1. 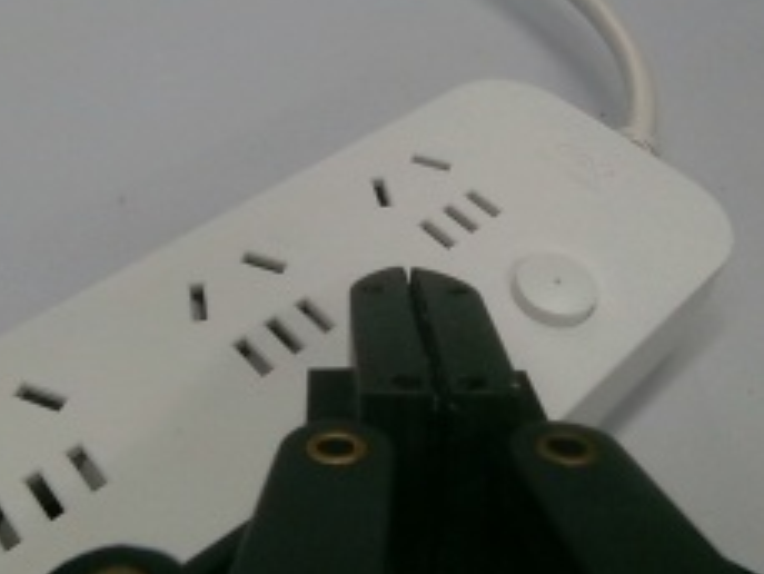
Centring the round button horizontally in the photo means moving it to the left.
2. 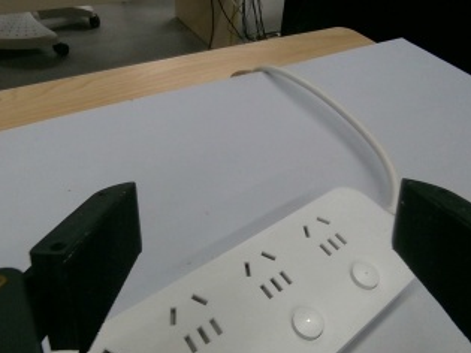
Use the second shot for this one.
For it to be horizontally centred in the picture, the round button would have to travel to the left.
